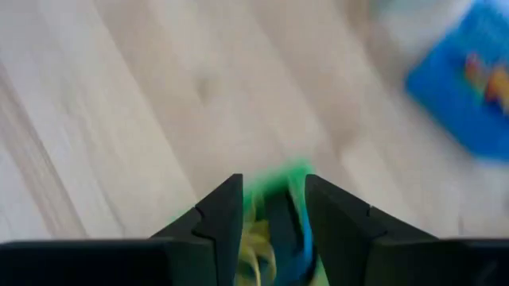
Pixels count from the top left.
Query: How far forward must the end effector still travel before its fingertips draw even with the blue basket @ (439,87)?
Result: 16.3 cm
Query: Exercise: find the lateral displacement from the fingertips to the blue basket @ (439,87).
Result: right 17.5 cm
